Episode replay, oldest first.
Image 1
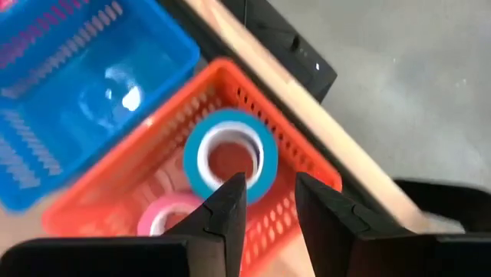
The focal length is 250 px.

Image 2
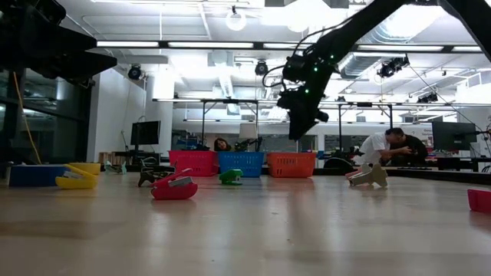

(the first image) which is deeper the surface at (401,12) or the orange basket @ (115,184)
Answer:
the surface at (401,12)
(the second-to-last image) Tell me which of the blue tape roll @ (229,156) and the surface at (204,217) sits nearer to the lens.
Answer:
the surface at (204,217)
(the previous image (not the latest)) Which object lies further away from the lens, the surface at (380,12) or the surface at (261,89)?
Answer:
the surface at (380,12)
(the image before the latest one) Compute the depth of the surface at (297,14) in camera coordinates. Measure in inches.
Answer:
41.7in
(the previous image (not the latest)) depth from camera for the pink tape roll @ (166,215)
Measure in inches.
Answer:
7.1in
